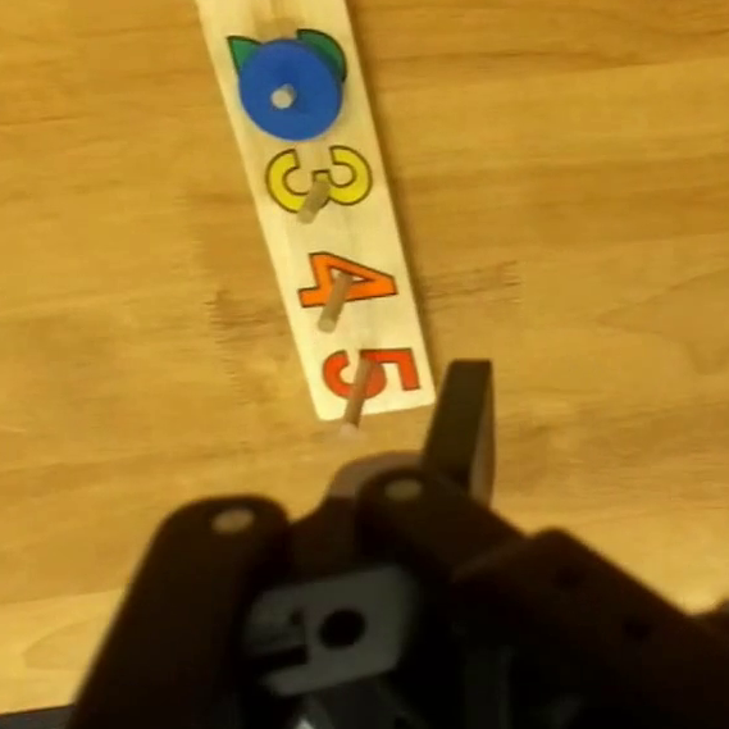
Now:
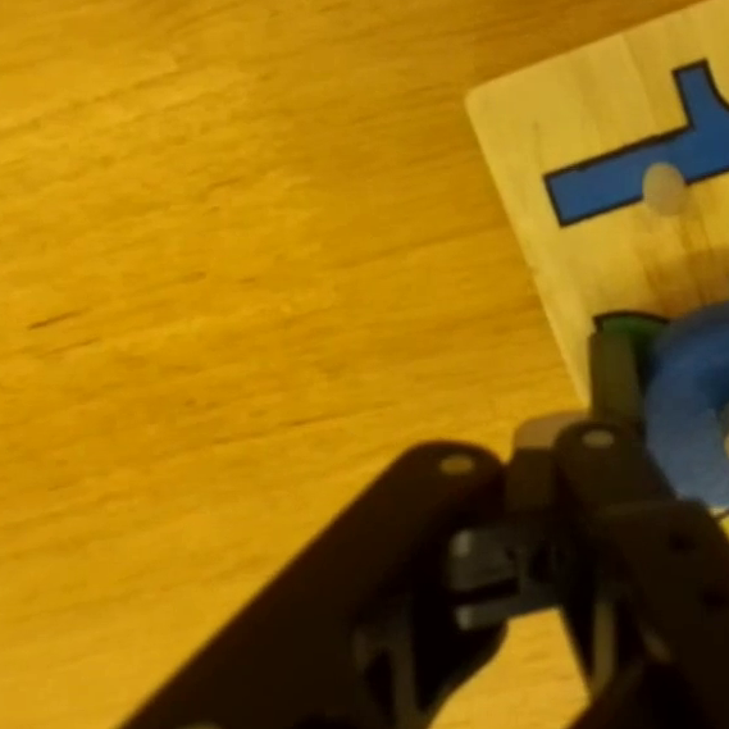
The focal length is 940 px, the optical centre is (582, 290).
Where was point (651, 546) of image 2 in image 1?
on the gripper
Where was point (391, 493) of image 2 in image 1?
on the gripper
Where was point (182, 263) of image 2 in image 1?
out of view
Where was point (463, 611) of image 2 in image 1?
on the gripper
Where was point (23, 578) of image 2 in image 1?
out of view
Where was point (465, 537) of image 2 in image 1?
on the gripper
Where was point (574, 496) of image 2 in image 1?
on the gripper
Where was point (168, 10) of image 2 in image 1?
out of view
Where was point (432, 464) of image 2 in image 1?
on the gripper
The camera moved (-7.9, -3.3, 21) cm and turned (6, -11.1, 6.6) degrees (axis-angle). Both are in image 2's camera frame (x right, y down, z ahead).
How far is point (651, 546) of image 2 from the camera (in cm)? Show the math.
Same point in image 1: it moves with the camera, so can't triangulate
Estimated depth ≈ 9.5 cm
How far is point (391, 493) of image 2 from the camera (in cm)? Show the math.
Same point in image 1: it moves with the camera, so can't triangulate
Estimated depth ≈ 11.1 cm
